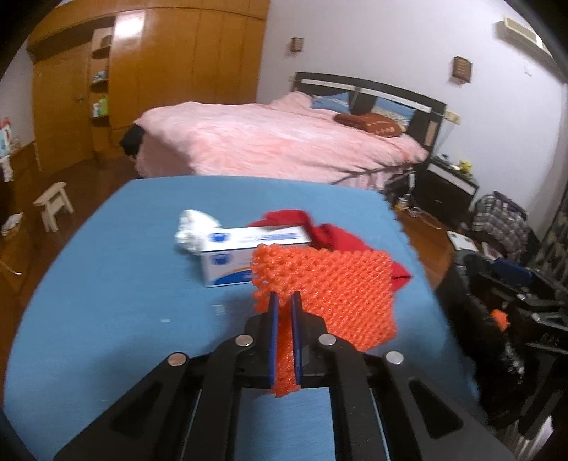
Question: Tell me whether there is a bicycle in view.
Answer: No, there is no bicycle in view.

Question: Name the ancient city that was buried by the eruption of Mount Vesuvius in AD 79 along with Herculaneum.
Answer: The city was Pompeii.

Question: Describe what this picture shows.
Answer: A robot gripper holds a cloth above a covered table with a box and other cloths on it, in a bedroom with a large bed and wooden cabinets.

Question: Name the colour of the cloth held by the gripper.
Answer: Orange

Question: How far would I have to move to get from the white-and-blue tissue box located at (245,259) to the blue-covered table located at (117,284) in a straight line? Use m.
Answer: about 0.16 meters

